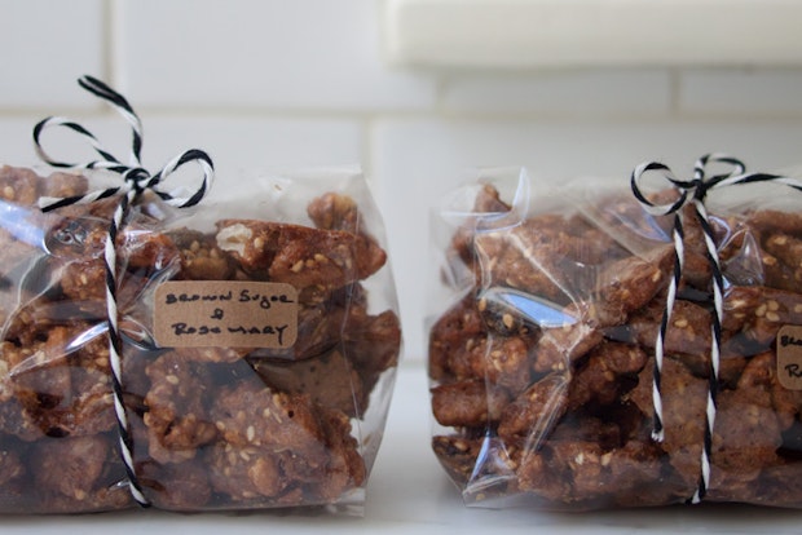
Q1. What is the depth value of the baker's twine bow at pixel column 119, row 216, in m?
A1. Looks like 0.335 m.

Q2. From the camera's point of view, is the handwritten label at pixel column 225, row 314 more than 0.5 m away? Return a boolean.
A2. False

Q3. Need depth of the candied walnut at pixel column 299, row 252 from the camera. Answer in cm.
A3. 33.4 cm or so.

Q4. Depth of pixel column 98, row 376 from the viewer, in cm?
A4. About 32.8 cm.

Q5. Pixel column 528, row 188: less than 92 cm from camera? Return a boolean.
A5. True

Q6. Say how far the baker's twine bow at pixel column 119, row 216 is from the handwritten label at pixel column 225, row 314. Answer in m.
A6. Approximately 0.040 m.

